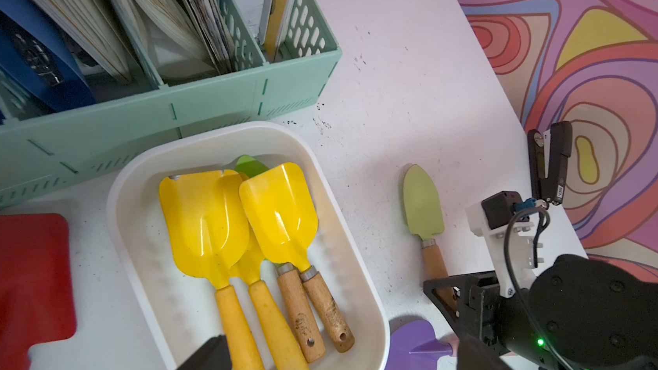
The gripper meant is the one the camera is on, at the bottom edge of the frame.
In which direction and by how much should the end effector translate sideways to align with the purple shovel at (416, 350)? [cm]
9.3 cm to the right

Measure the sideways offset of the storage box at (177, 298) from the jaws. [cm]
14.8 cm to the left

Sideways adjustment for the yellow shovel at (205, 218)? [cm]
11.9 cm to the left

